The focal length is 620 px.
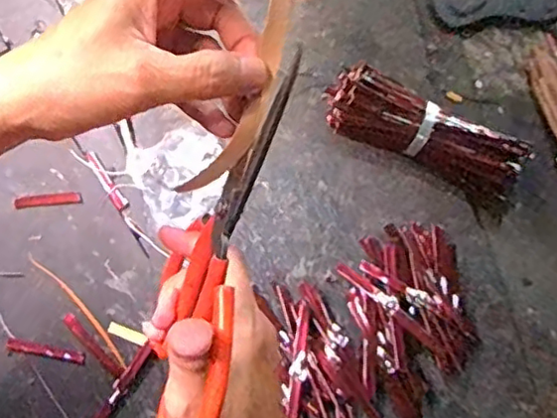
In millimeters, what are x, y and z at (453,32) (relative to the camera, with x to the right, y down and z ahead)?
(256, -270, 985)

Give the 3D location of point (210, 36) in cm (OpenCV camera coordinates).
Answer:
(-3.6, -9.0, 31.6)

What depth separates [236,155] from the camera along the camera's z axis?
1.016ft

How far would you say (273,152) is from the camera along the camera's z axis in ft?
2.72

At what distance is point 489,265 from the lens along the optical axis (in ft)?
2.78

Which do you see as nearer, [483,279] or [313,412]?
[313,412]

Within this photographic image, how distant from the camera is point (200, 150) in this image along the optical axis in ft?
2.60

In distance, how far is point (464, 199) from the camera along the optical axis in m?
0.86

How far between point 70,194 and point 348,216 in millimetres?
352

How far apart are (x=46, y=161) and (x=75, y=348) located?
232mm

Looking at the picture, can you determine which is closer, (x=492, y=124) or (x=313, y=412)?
(x=313, y=412)

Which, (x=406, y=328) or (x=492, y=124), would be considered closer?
(x=406, y=328)

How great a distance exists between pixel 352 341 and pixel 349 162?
0.757ft

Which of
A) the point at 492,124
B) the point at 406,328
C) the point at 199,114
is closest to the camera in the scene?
the point at 199,114

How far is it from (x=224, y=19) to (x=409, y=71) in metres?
0.67

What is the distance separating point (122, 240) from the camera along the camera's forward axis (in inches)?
29.38

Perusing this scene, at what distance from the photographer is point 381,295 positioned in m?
0.78

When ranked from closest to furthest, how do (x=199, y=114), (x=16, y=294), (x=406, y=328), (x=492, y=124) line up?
(x=199, y=114) → (x=16, y=294) → (x=406, y=328) → (x=492, y=124)

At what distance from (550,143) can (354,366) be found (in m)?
0.45

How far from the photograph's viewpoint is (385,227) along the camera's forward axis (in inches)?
31.95

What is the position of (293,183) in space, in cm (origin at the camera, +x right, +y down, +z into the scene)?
(1.5, -3.5, 82.3)

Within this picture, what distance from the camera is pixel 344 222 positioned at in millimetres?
817

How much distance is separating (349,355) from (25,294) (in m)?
0.39
